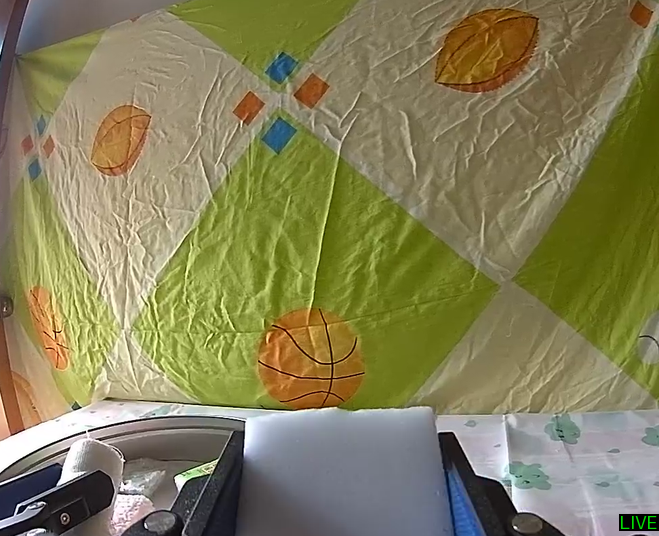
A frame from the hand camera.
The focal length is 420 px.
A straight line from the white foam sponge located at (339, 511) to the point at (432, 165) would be 43.2cm long.
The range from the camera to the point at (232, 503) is 8.6cm.
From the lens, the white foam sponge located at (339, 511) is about 8.7cm away.
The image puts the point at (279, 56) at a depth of 51.8cm.
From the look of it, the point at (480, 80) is 44.2cm from the camera.
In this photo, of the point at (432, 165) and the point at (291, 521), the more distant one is the point at (432, 165).
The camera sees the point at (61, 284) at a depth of 66.3cm.
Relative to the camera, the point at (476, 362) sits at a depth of 47.8cm.
